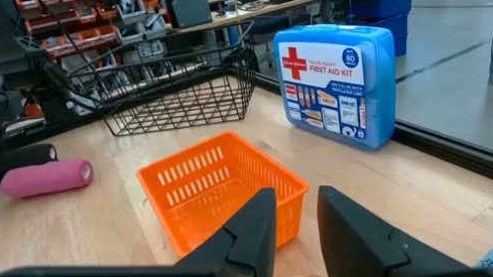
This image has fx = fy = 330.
If this photo were placed immediately to the left of another photo, would the pink gauze roll be closer to the join than to this photo's outer edge? Return JSON.
Answer: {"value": "no"}
Taking rightward in the camera view as positive, is the sideways position of the pink gauze roll minus that of the gripper positive or negative? Return JSON.
Answer: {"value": "negative"}
The blue first-aid box at (335, 57) lands on which side, left or right, if the image is flipped side-to-side? Return JSON.
Answer: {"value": "left"}
